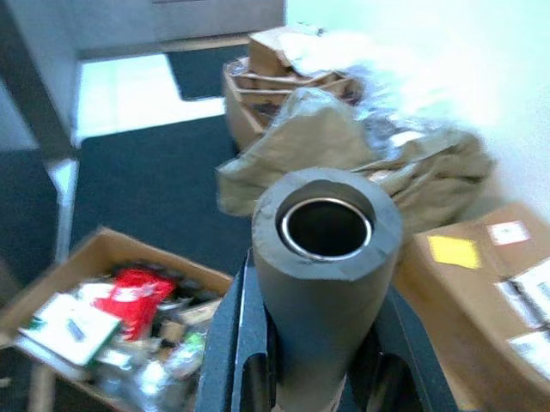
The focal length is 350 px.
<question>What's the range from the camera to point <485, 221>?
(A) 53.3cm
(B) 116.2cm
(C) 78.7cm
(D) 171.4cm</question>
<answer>C</answer>
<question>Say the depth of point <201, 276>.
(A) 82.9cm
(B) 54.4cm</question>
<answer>A</answer>
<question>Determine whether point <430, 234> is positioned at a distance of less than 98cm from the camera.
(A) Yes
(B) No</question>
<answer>A</answer>
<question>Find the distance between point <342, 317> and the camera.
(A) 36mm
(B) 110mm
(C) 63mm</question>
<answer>C</answer>
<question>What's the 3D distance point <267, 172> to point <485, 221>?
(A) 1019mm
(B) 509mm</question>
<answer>B</answer>
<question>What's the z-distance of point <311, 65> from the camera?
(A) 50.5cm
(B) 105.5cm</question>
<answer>B</answer>
